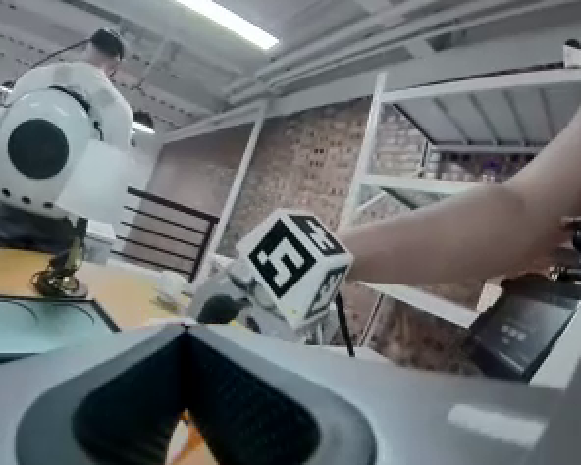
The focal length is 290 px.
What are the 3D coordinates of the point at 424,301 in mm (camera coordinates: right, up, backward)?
(496, -253, -1141)

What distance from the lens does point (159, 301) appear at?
817 millimetres

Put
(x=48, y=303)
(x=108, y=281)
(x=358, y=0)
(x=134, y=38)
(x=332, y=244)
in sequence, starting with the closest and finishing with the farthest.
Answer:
(x=332, y=244)
(x=48, y=303)
(x=108, y=281)
(x=358, y=0)
(x=134, y=38)

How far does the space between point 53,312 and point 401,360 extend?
1.703 metres

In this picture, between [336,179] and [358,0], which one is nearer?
[358,0]

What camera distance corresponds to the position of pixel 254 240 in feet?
0.907

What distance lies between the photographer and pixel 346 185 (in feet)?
7.922

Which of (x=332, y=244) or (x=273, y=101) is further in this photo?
(x=273, y=101)

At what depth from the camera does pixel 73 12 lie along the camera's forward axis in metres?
2.230

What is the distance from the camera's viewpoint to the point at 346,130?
2.536 m

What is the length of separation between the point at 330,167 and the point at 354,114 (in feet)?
1.623

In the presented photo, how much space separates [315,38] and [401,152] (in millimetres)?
1280

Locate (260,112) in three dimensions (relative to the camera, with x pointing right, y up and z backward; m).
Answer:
(-0.307, 1.432, -3.420)

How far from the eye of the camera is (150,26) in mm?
2356

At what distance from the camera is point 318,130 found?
2772 mm

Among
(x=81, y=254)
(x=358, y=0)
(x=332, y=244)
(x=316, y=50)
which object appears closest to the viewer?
(x=332, y=244)

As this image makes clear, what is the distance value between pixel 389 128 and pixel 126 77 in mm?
3589

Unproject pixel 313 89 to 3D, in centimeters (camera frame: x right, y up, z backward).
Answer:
(30.0, 144.9, -294.3)

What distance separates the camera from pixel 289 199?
2846mm

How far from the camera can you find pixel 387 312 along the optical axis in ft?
5.865

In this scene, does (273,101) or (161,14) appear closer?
(161,14)

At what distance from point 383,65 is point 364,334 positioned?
6.669 feet

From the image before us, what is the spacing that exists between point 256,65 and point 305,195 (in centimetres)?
164.4
